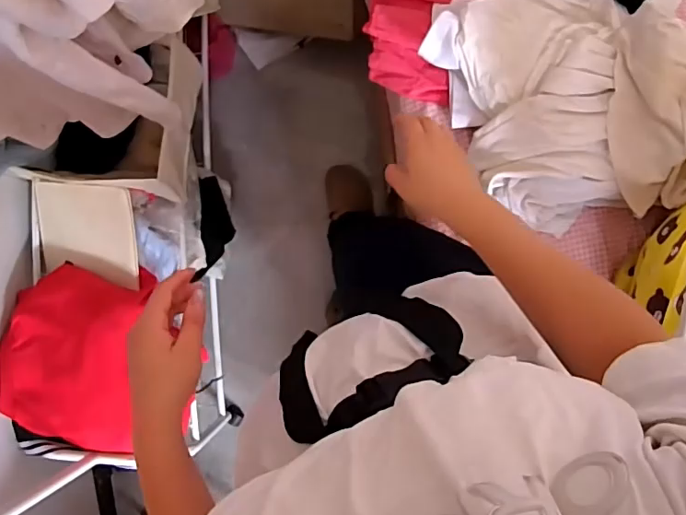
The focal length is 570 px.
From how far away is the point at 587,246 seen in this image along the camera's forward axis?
74.9 centimetres

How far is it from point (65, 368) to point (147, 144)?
1.369 ft

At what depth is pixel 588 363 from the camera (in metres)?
0.381

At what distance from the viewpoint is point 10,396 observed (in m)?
0.875

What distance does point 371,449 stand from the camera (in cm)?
25.5

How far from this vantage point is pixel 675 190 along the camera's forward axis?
665 mm

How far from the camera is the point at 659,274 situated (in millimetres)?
580

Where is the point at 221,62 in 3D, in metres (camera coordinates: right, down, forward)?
(-0.290, -0.470, 1.284)

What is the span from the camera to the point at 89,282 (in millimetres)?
983

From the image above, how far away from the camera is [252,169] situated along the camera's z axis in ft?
4.373

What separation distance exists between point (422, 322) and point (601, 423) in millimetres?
241

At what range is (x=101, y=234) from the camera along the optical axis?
0.933 meters

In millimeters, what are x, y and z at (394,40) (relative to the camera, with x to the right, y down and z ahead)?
(79, -318, 784)

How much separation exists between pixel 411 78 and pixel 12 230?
815mm

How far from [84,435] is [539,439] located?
857 millimetres

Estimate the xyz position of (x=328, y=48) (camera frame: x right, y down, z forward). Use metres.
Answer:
(-0.034, -0.526, 1.355)
